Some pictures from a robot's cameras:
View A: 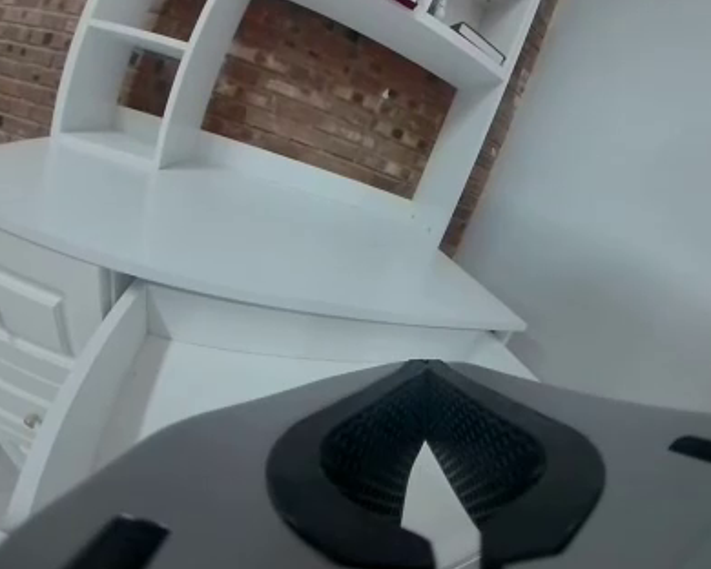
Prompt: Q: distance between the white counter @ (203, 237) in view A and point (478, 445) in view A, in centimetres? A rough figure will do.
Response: I'd say 39 cm.

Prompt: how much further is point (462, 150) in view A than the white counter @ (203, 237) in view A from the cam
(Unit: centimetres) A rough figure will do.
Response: My estimate is 29 cm.

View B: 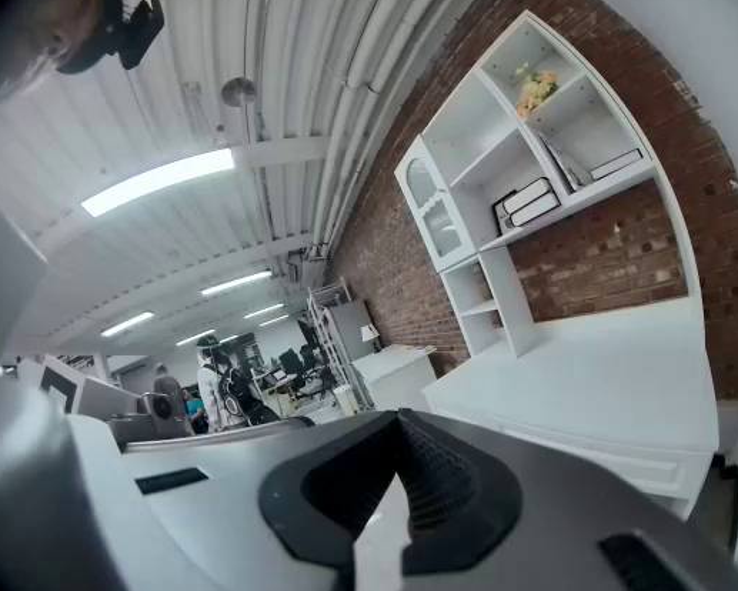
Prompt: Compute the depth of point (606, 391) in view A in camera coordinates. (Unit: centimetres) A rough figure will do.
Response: 53 cm, roughly.

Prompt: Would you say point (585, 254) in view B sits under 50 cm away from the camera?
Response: no

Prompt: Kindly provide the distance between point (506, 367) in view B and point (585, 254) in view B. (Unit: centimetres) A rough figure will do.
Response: Close to 60 cm.

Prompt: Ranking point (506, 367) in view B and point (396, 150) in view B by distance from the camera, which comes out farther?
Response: Point (396, 150) in view B, it's more distant.

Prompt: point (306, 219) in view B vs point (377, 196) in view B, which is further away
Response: It would be point (306, 219) in view B.

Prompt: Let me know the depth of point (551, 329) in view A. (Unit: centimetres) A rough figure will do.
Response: I'd say 70 cm.

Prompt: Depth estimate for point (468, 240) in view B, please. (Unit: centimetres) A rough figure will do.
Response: That's 84 cm.

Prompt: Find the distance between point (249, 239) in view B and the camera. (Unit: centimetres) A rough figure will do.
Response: That's 304 cm.

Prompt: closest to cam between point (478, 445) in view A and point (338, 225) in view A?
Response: It looks like point (478, 445) in view A is nearer.

